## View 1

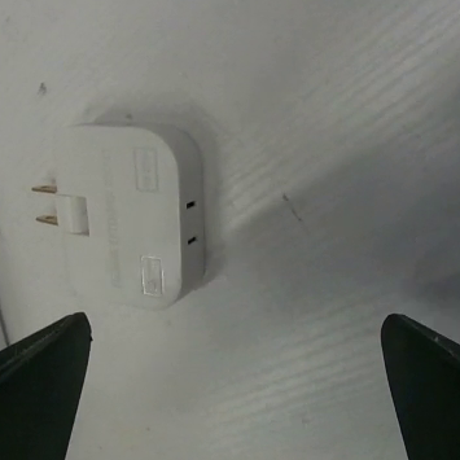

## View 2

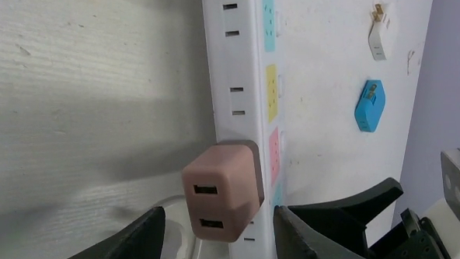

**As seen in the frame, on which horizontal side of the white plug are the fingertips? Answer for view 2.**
left

